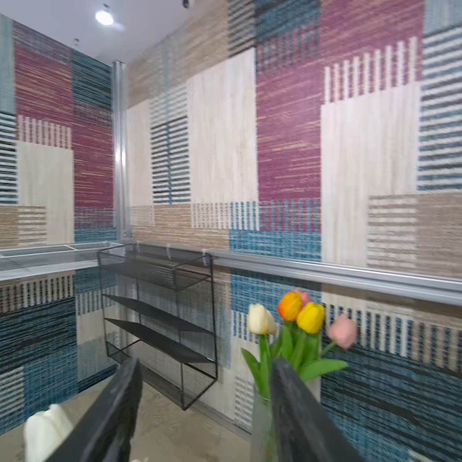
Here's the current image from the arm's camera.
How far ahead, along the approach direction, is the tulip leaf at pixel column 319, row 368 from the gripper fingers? 20.3 centimetres
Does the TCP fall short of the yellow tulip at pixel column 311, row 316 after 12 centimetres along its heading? yes
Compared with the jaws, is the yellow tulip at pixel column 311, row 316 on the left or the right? right
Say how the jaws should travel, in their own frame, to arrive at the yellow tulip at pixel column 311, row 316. right 16.3 centimetres, then down 20.2 centimetres, then forward 23.2 centimetres
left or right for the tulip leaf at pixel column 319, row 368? right
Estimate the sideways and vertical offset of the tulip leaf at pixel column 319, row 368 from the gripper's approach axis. right 17.7 centimetres, then down 27.3 centimetres
